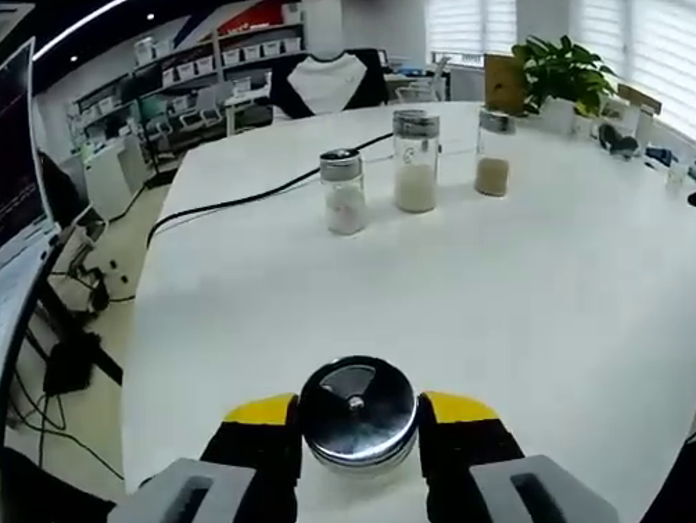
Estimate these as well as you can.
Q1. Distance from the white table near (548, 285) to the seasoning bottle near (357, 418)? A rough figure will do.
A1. 25 cm

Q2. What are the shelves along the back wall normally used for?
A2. They are used for storing and organizing things.

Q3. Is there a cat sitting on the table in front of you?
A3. No, there is no cat on the table.

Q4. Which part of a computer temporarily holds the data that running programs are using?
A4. RAM (random-access memory)

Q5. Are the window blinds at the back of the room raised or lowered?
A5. Lowered

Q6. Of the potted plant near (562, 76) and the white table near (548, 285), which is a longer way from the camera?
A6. The potted plant

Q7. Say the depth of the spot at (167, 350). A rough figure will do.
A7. 22 cm

